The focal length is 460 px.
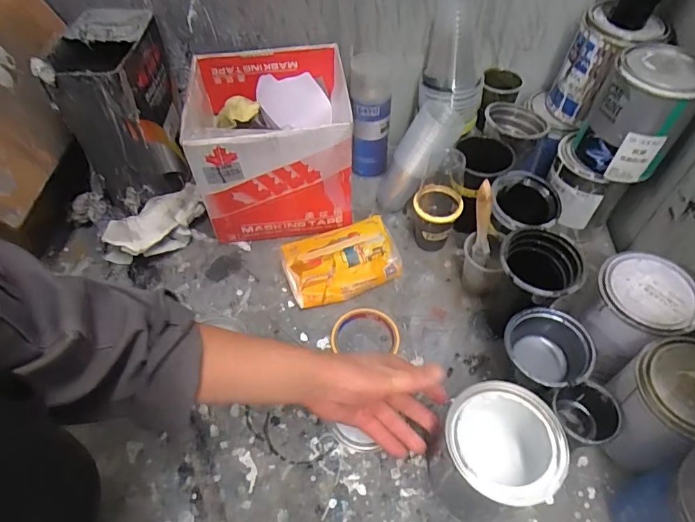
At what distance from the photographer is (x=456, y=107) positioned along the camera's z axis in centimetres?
68.8

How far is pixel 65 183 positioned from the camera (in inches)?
27.75

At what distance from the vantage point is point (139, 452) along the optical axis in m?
0.555

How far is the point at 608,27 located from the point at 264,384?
60.7 centimetres

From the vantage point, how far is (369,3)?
692mm

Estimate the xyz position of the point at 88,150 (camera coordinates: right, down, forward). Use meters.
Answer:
(-0.381, -0.162, 0.674)

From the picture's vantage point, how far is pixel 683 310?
50.1 cm

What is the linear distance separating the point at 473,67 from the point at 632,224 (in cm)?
32.9

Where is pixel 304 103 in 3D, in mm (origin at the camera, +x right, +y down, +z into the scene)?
(-71, -263, 773)

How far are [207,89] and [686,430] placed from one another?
2.496 ft

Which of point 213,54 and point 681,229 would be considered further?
point 213,54

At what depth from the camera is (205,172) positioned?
0.619 metres

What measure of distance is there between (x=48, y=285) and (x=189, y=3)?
54.9 centimetres

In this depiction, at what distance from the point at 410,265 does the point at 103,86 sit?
1.579 feet

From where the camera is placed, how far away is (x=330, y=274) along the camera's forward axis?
26.22 inches

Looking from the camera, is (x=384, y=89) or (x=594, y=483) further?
(x=384, y=89)

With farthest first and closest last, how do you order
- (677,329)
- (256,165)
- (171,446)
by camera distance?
(256,165), (171,446), (677,329)

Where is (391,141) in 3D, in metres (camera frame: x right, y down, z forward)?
(0.077, -0.209, 0.811)

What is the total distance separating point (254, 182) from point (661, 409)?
0.532 metres

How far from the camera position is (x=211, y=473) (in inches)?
21.13

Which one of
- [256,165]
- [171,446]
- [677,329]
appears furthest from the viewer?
[256,165]

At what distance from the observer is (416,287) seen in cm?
68.6

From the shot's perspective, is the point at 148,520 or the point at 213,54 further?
the point at 213,54
